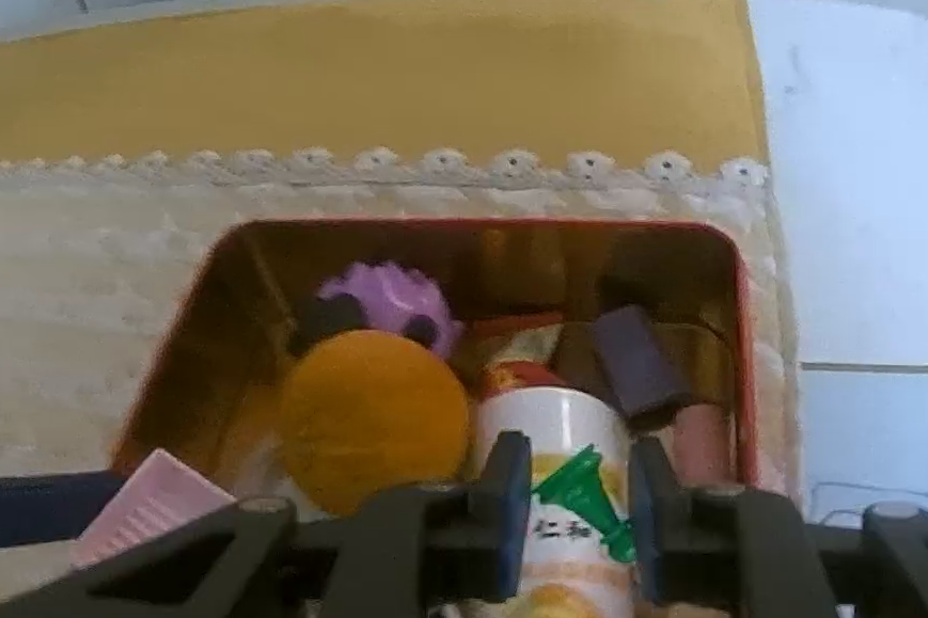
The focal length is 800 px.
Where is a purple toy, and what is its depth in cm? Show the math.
Location: (395, 297)
Endpoints: (340, 276), (461, 328)
Span in the image = √((461 − 340)² + (328 − 276)²) = 132 px
Real span ≈ 4.3 cm
Depth = focal length × real span ÷ span in the image = 800 × 4.3 ÷ 132 = 26.1 cm
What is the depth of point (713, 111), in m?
0.387
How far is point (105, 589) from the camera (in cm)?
6.5
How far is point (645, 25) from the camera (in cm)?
44.3
